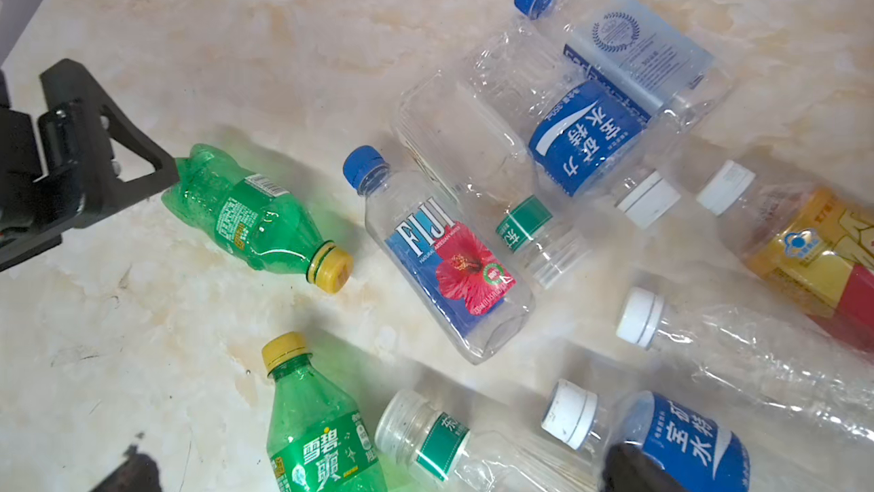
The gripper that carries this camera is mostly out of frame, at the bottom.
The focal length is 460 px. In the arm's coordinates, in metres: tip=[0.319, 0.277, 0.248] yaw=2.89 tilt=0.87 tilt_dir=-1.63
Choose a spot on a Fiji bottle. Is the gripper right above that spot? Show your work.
Fiji bottle: at (445, 261)
Spot straight below the gripper: (452, 428)
Error right in the image ≈ 0.004 m
Error up in the image ≈ 0.091 m
Image right, in the arm's axes = (cos(yaw), sin(yaw)) = (cos(2.89), sin(2.89)) = (-0.969, 0.249)
Image up, in the arm's axes = (-sin(yaw), cos(yaw)) = (-0.249, -0.969)
Move = error right × image right + error up × image up = 0.004 × (-0.969, 0.249) + 0.091 × (-0.249, -0.969) = (-0.027, -0.087) m
New position = tip + move = (0.319, 0.277) + (-0.027, -0.087) = (0.292, 0.190) m
Distance to move = √((-0.027)² + (-0.087)²) = 0.091 m
Lined up (within 0.02 m)? 0.091 ≥ 0.02, so no
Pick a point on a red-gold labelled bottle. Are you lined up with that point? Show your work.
Red-gold labelled bottle: at (871, 276)
Spot straight below the gripper: (452, 428)
Error right in the image ≈ 0.221 m
Error up in the image ≈ 0.066 m
Image right, in the arm's axes = (cos(yaw), sin(yaw)) = (cos(2.89), sin(2.89)) = (-0.969, 0.249)
Image up, in the arm's axes = (-sin(yaw), cos(yaw)) = (-0.249, -0.969)
Move = error right × image right + error up × image up = 0.221 × (-0.969, 0.249) + 0.066 × (-0.249, -0.969) = (-0.231, -0.009) m
New position = tip + move = (0.319, 0.277) + (-0.231, -0.009) = (0.088, 0.268) m
Distance to move = √((-0.231)² + (-0.009)²) = 0.231 m
Lined up (within 0.02 m)? 0.231 ≥ 0.02, so no
